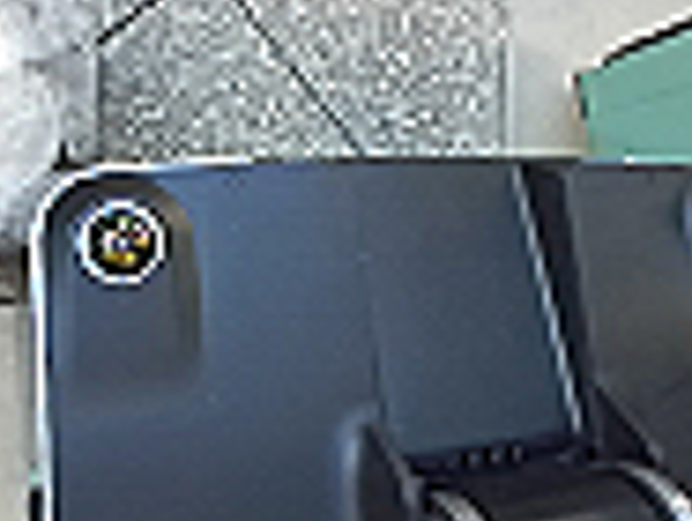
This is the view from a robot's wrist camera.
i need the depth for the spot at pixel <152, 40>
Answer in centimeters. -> 76.8 cm.
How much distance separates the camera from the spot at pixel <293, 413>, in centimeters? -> 45.9 cm.
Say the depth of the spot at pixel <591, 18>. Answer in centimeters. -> 101.2 cm.
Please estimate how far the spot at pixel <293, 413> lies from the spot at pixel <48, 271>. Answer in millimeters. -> 186 mm.
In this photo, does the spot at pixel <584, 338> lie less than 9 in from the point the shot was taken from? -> No.
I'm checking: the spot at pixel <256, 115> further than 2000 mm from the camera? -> No.
